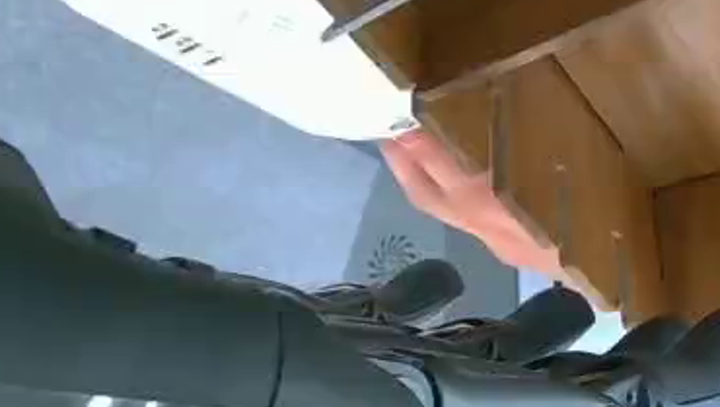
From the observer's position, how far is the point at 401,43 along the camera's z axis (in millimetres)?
158

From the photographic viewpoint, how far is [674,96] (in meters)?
0.200

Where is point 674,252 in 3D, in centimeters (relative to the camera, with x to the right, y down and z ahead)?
(8.3, 1.3, 21.4)

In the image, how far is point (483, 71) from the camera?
0.490ft

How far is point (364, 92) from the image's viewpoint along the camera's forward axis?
0.273 metres

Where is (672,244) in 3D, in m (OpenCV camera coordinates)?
(0.083, 0.011, 0.215)

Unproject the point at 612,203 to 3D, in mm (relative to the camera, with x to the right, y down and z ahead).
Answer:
(63, 0, 205)

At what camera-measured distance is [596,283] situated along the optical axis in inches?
7.37

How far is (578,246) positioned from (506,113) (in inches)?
1.43

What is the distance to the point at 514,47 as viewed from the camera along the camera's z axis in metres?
0.145

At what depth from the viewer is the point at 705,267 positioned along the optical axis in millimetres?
207

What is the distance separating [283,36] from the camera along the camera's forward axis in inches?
9.66

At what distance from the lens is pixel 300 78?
26.7 centimetres
